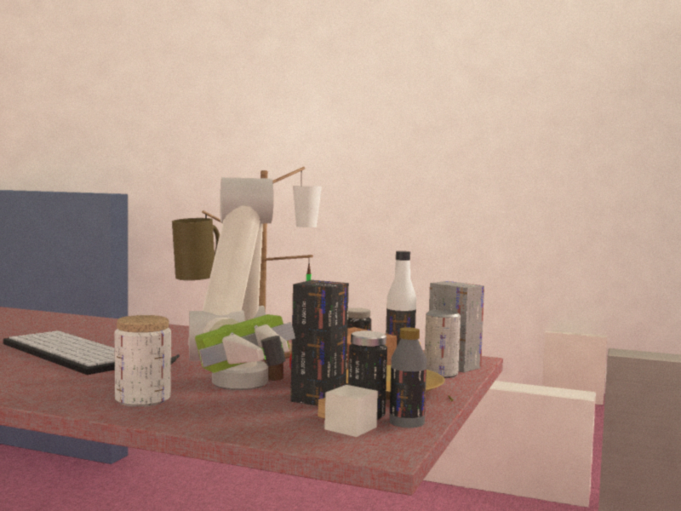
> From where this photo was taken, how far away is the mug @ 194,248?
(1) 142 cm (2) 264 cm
(1) 142 cm
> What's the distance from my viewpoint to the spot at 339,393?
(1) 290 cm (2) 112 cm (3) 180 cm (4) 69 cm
(2) 112 cm
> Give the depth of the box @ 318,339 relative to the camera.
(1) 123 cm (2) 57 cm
(1) 123 cm
